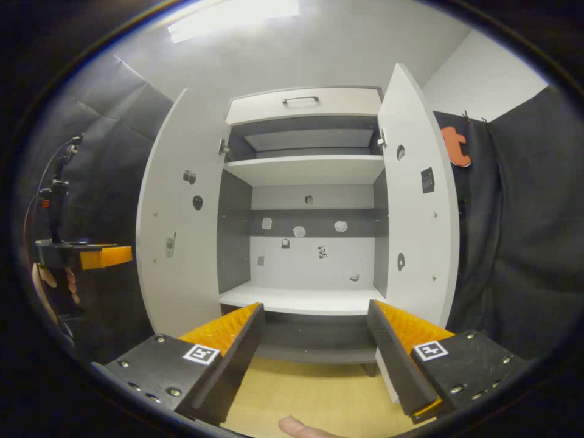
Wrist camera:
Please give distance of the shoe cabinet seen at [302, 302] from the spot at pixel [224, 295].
263 millimeters
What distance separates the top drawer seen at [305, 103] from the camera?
511 millimeters
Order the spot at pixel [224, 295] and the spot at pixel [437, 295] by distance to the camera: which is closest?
the spot at pixel [437, 295]
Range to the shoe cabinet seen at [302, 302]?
523 millimeters
